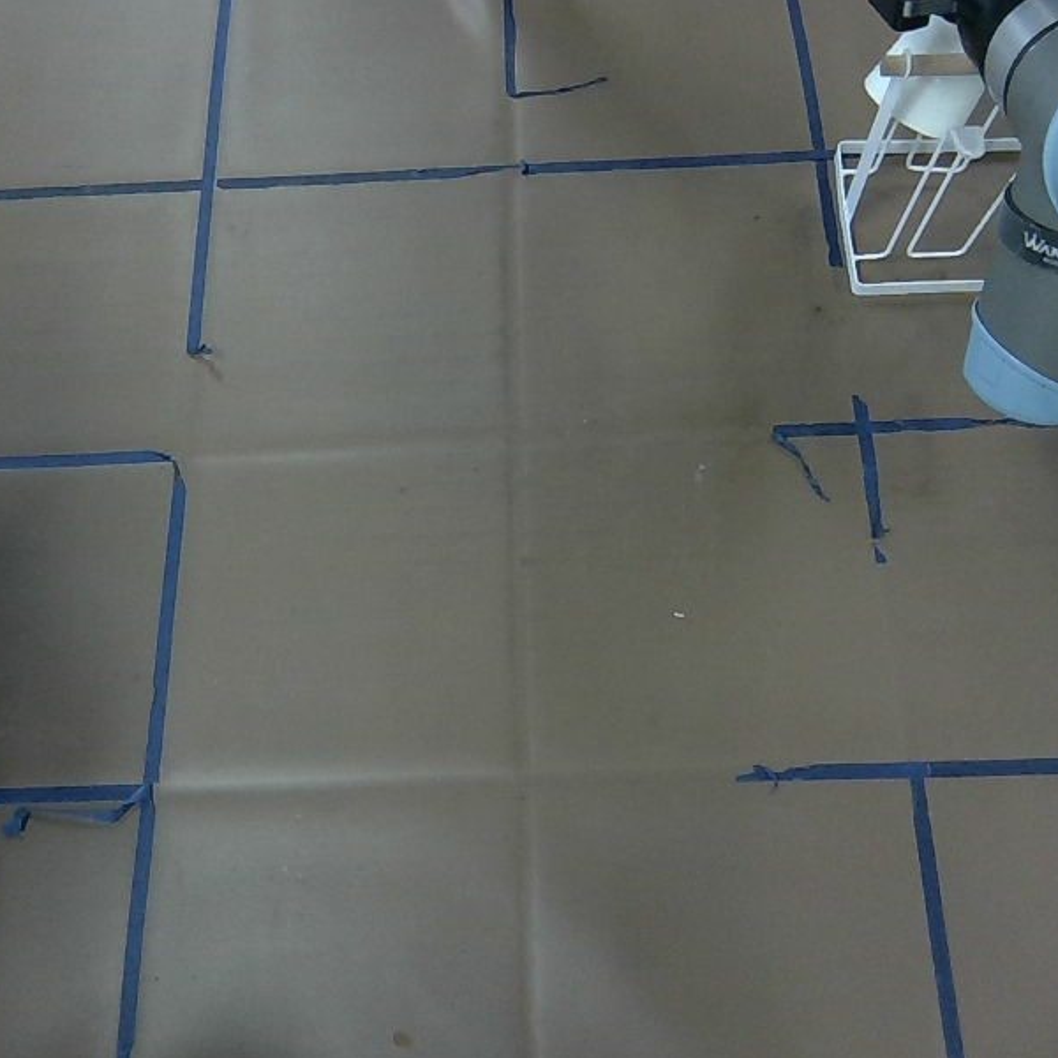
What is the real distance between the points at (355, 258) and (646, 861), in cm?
49.1
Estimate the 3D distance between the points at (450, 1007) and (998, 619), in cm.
43.0
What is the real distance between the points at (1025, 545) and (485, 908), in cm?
43.1
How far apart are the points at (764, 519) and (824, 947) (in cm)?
27.7
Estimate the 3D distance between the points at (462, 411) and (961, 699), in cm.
39.0
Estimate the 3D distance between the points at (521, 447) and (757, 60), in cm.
39.7
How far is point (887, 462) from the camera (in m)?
0.862
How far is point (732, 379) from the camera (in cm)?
90.0
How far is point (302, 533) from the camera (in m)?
0.868
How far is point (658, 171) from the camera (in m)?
0.976
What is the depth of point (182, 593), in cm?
85.1
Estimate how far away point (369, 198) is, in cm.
98.2
